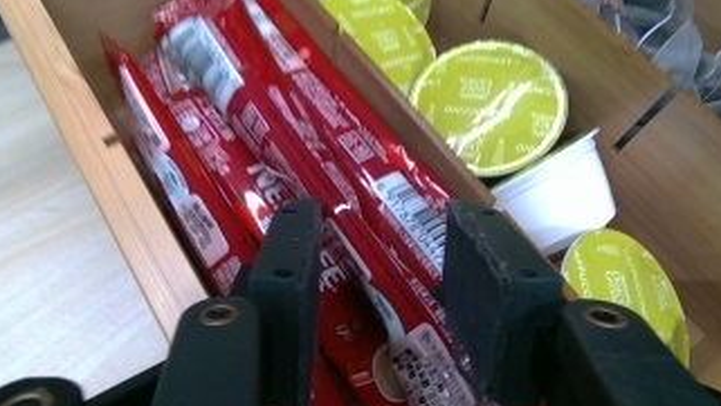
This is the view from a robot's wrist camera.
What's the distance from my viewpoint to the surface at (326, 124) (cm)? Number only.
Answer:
13
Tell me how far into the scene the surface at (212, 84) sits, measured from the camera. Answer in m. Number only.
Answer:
0.13
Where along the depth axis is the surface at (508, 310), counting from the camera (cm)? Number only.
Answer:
7
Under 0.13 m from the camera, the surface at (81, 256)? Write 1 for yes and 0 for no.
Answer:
0
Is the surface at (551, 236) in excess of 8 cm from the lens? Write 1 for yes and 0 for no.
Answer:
1
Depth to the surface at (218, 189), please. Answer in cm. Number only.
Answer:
12
